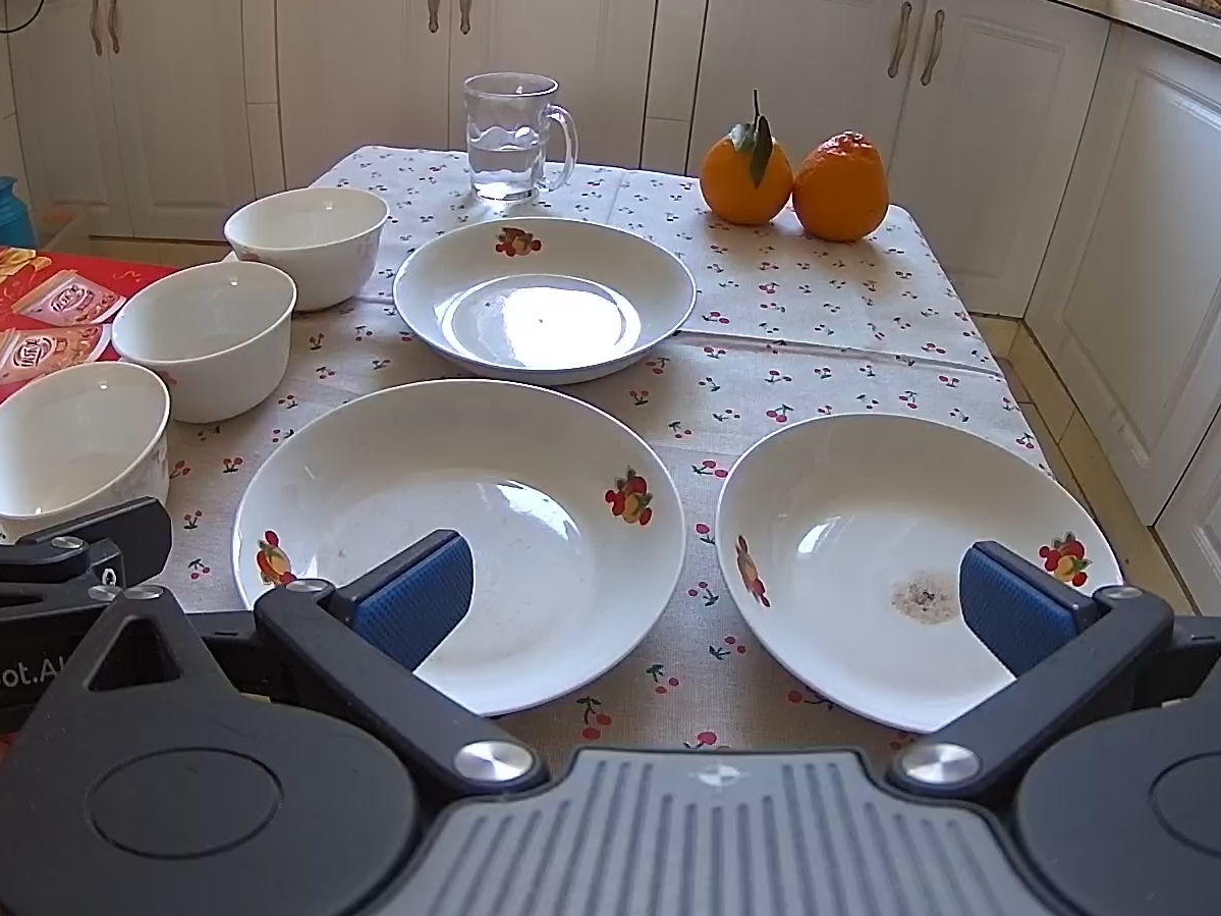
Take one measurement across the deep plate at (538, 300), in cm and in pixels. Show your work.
Physical size: about 17.8 cm
Edges: (395, 281), (686, 318)
Apparent size = sqrt((686 - 395)^2 + (318 - 281)^2) = 293 px
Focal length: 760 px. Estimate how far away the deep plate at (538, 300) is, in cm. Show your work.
Depth = focal length * physical size / apparent size = 760 * 17.8 / 293 = 46.2 cm
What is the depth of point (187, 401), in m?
0.31
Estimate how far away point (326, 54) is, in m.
1.22
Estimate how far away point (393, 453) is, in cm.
32.4
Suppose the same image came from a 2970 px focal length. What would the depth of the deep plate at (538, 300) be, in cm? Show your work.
Depth = focal length * physical size / apparent size = 2970 * 17.8 / 293 = 180.4 cm
